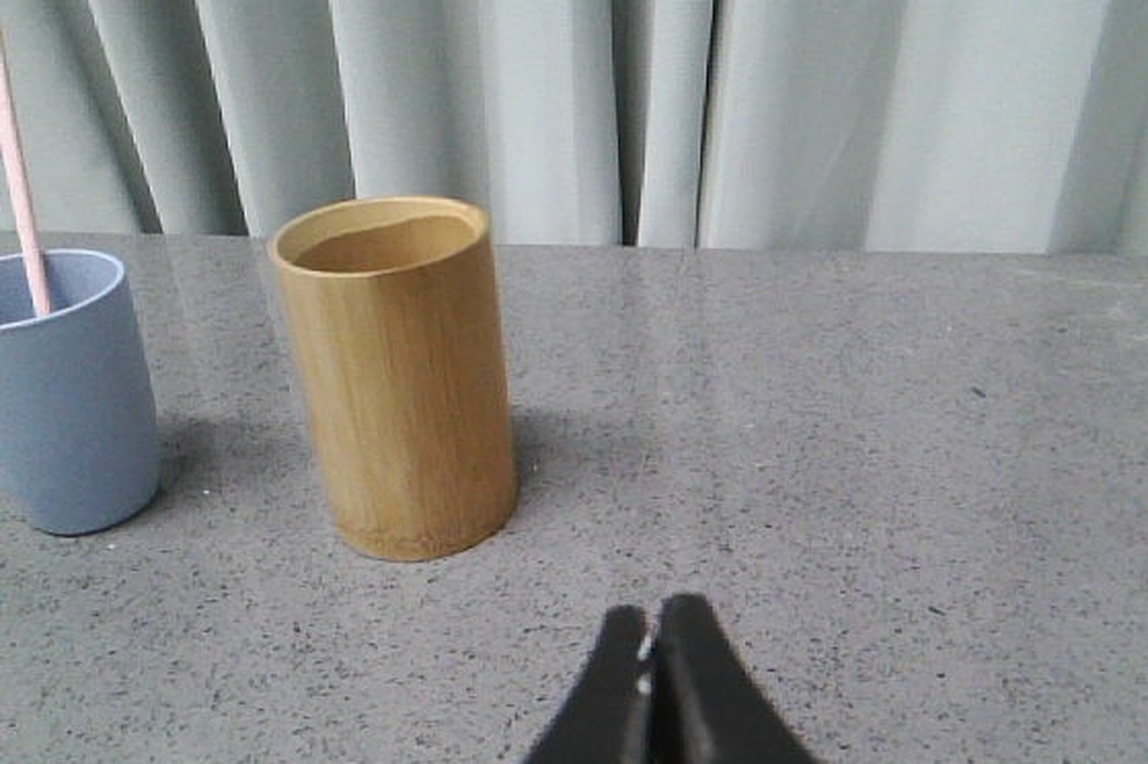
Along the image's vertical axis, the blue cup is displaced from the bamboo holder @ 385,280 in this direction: down.
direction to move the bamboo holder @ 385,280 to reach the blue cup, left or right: left
